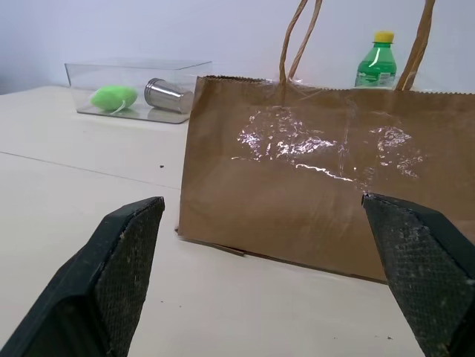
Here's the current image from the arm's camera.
Operator: How much is the width of the green ball (centimetres)?
Robot: Around 4.8 cm across.
Operator: The length of the green ball is what (centimetres)?
Robot: It's 9.3 cm long.
Operator: In the actual world, the green ball at [111, 97] is how far from the green soda bottle at [376, 70] (centimetres)?
Robot: It comes to 49.6 cm.
